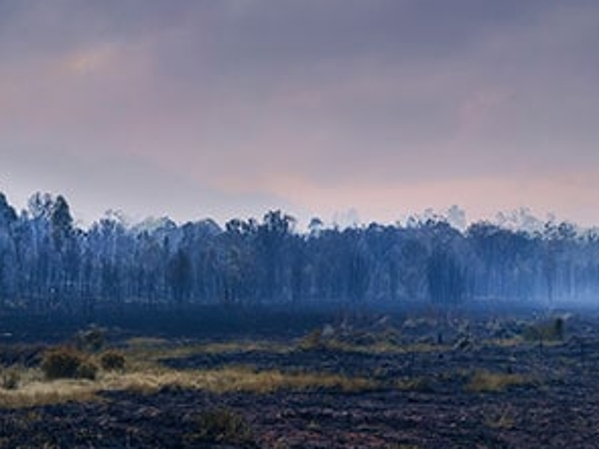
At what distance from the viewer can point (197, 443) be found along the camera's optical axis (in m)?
22.9

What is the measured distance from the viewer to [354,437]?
82.8 feet

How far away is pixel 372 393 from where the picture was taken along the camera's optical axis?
38353 millimetres

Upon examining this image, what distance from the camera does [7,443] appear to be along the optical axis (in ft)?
71.2

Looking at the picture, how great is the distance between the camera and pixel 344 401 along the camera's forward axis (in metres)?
34.7

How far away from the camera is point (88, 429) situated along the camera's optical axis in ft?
79.6

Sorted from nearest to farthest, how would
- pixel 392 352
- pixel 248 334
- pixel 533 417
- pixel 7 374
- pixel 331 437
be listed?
pixel 331 437, pixel 533 417, pixel 7 374, pixel 392 352, pixel 248 334

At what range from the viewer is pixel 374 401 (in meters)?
35.2

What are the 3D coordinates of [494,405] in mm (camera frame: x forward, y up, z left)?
(34487, -6769, -7132)

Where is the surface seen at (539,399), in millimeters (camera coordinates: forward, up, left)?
(36877, -6928, -9339)

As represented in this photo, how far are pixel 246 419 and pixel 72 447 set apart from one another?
768cm

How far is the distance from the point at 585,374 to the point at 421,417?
20.3 meters

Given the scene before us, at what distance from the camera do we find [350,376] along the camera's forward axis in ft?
141

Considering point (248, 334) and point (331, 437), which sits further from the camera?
point (248, 334)

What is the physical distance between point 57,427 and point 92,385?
13228 millimetres

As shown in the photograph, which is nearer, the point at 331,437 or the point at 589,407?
the point at 331,437

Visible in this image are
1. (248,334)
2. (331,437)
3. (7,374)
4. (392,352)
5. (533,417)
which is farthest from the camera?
(248,334)

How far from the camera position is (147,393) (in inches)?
1379

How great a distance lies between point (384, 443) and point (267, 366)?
80.0ft

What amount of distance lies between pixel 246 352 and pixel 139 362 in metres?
10.1

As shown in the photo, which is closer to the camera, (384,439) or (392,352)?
(384,439)

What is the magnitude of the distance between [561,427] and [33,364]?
27.9 m

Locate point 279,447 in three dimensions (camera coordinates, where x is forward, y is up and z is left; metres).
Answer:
(22.34, -5.67, 0.61)
